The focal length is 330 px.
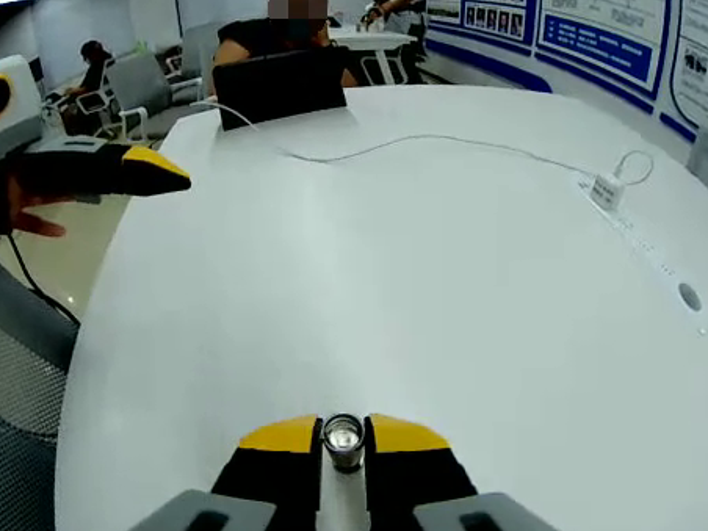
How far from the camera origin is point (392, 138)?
442 mm

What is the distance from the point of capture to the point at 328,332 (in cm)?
21.8

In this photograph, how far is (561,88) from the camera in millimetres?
1893

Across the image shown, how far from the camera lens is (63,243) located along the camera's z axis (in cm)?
156.4

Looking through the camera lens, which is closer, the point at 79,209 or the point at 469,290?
the point at 469,290

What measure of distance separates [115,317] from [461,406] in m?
0.27

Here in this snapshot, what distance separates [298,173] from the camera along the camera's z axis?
0.38 m

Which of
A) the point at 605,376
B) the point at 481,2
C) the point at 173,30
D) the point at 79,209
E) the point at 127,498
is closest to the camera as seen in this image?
the point at 127,498

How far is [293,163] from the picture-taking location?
15.46 inches

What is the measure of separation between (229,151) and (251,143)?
37 millimetres

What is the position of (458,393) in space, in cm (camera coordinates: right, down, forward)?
(6.3, 7.8, 18.3)

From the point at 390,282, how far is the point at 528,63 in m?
2.92

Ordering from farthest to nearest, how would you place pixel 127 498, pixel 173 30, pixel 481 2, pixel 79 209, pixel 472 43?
1. pixel 173 30
2. pixel 472 43
3. pixel 481 2
4. pixel 79 209
5. pixel 127 498

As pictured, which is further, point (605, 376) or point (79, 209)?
point (79, 209)

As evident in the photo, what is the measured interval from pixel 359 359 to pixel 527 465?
0.412ft

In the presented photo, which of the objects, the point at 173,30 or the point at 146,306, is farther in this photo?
the point at 173,30

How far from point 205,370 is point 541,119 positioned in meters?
0.70

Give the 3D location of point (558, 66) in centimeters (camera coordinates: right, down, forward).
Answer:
(157.7, -151.3, 182.4)

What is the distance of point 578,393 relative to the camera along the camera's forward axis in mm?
172

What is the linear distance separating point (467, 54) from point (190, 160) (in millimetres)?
3576

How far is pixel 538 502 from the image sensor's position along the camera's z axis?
127 millimetres

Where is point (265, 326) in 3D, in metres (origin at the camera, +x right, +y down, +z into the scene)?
(-0.061, 0.043, 0.221)

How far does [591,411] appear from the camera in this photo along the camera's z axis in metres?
0.16
